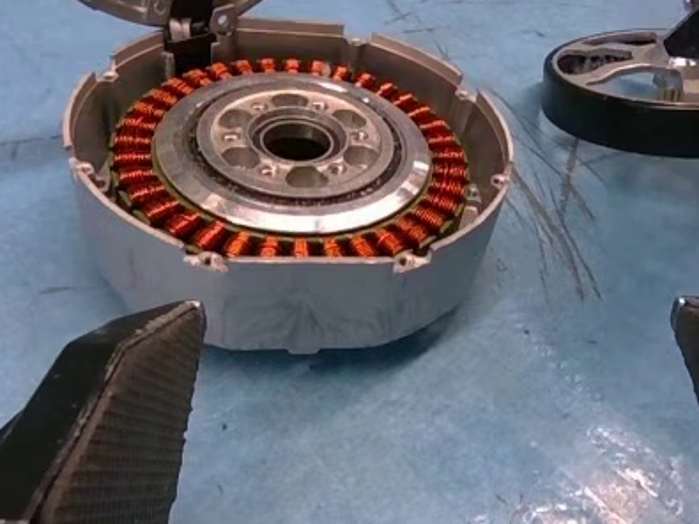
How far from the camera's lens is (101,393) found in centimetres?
7.3

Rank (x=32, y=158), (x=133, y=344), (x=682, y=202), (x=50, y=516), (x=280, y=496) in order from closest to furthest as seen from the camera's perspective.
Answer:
(x=50, y=516) < (x=133, y=344) < (x=280, y=496) < (x=32, y=158) < (x=682, y=202)

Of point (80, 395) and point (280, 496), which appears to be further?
point (280, 496)

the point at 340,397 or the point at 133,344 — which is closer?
the point at 133,344

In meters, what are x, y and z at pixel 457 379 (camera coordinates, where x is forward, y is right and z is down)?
(0.145, 0.023, 0.025)

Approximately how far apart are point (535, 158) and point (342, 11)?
104 mm

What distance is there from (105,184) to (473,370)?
85 millimetres

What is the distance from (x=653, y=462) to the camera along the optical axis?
0.136 m

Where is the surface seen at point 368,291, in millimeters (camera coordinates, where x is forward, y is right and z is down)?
(124, 4, 5)

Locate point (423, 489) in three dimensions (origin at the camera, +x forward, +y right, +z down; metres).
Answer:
(0.126, 0.014, 0.041)

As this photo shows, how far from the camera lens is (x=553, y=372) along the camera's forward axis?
150mm

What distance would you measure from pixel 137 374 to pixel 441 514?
0.067 meters

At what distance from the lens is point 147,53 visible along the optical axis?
0.545 feet

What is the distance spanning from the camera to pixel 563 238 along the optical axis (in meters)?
0.184

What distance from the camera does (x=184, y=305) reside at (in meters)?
0.100

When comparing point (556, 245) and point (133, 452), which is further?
point (556, 245)

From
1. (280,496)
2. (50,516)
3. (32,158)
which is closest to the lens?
(50,516)

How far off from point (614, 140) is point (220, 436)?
13.7cm

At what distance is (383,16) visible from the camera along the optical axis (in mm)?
268

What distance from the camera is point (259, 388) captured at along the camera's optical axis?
13.8 centimetres

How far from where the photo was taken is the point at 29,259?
0.508 ft
